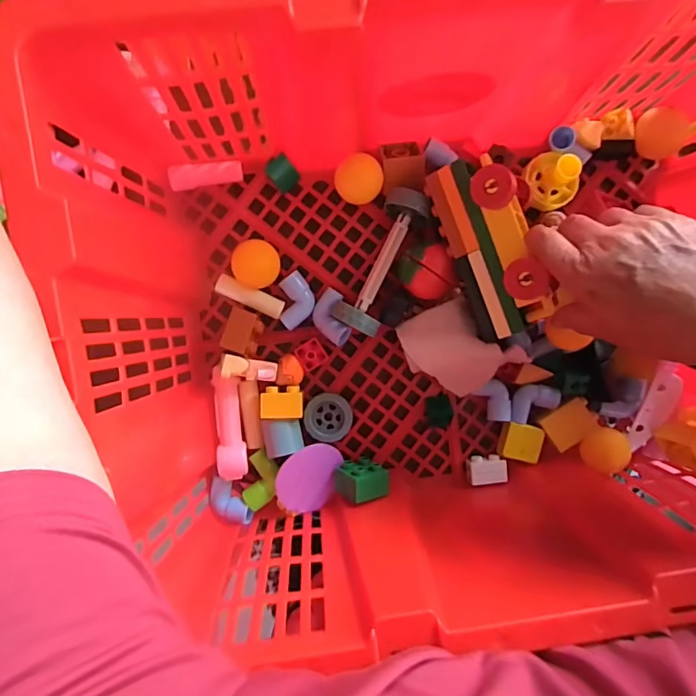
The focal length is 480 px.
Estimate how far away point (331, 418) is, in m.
0.383
